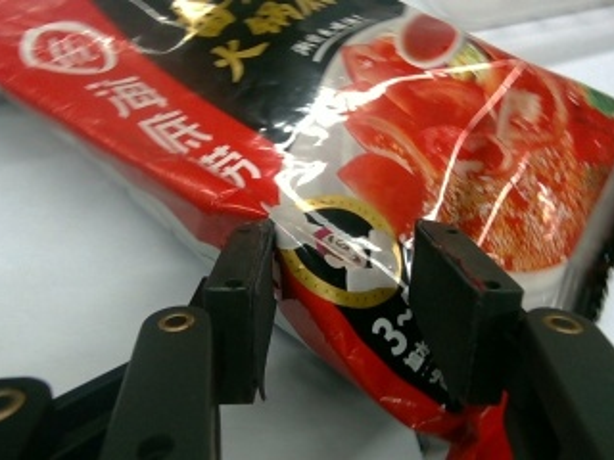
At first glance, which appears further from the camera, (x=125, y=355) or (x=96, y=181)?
(x=96, y=181)

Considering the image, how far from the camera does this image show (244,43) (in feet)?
0.427

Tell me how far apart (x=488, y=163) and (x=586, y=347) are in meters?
0.064

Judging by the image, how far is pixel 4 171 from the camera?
14.9 cm

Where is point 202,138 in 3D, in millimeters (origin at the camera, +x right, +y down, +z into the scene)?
(-27, -23, 107)

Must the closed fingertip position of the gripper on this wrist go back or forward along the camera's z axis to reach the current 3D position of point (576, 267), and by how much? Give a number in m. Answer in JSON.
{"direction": "forward", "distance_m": 0.035}

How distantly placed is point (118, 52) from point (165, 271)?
7.1 centimetres

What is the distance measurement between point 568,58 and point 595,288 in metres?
0.129

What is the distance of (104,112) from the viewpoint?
0.369ft

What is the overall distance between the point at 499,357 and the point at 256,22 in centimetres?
12.4

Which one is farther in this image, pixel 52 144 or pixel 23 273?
pixel 52 144

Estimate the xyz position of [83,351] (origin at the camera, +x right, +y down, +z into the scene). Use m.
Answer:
(-0.067, 0.037, 0.124)

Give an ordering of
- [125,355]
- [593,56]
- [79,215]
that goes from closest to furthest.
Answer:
[125,355] < [79,215] < [593,56]

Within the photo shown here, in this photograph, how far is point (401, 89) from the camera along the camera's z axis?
12.3 centimetres

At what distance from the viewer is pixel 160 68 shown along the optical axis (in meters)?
0.124

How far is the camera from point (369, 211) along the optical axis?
0.325 feet

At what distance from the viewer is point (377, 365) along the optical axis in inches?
3.55

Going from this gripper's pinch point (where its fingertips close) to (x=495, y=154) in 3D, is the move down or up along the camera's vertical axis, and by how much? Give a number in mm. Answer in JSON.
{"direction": "up", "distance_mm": 29}

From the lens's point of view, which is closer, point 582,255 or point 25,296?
point 25,296

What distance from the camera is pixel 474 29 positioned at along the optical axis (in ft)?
0.697

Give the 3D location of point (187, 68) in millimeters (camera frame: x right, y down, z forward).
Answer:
(-36, -48, 123)

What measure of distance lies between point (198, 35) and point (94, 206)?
0.227ft

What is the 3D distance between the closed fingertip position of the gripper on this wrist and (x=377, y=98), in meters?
0.047

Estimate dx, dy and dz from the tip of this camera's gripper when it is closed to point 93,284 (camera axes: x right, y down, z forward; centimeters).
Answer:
(-7.8, 1.0, 2.1)

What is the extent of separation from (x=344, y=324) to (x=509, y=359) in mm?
34

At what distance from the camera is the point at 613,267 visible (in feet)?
0.498

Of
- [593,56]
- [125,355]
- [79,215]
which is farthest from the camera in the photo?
[593,56]
